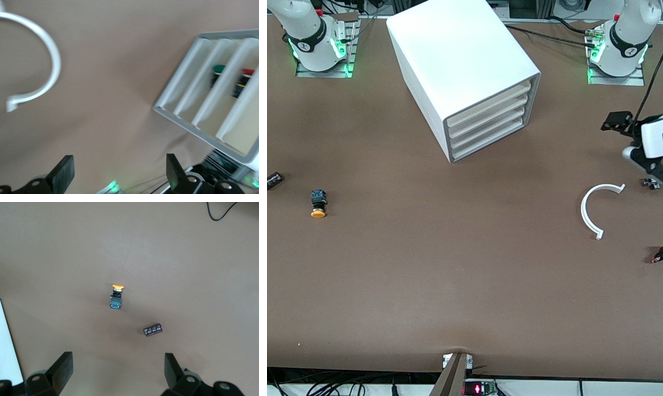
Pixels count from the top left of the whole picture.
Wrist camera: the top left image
For the red button at (244, 80) versus pixel (152, 141), the deeper object is pixel (152, 141).
In camera coordinates, pixel (132, 128) has a depth of 0.496 meters.
Given pixel (57, 12) and pixel (80, 148), the farther one from the lens is pixel (80, 148).
